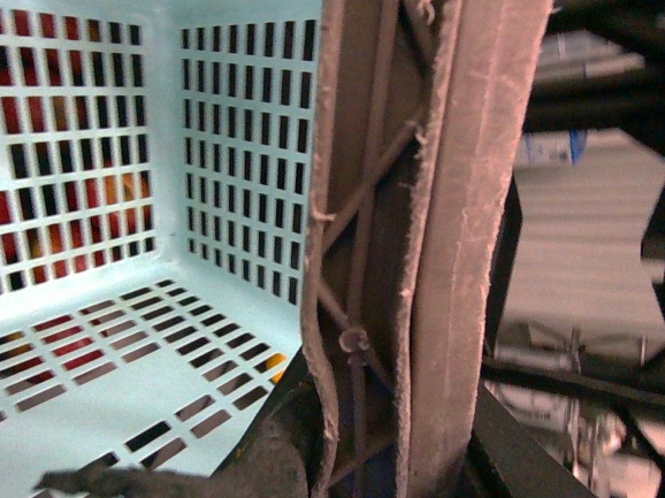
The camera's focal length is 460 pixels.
What's the depth to the spot at pixel x=144, y=9 in cm?
=> 30.3 centimeters.
Tell me whether the spot at pixel x=456, y=51 is closer to the camera than the spot at pixel x=279, y=7.
=> Yes.
i need the depth for the spot at pixel x=21, y=380
Measure in cm.
=> 26.9 centimeters.
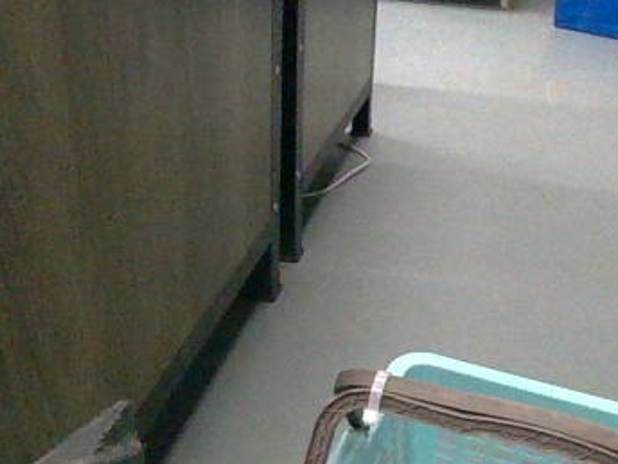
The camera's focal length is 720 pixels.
What's the depth to the spot at pixel x=65, y=76 in cm?
=> 49.3 centimeters.
Tell me whether the spot at pixel x=70, y=175 is closer to the camera than the spot at pixel x=241, y=214.
=> Yes.
i need the depth for the spot at pixel x=9, y=365
Measure in cm.
=> 46.1 centimeters.
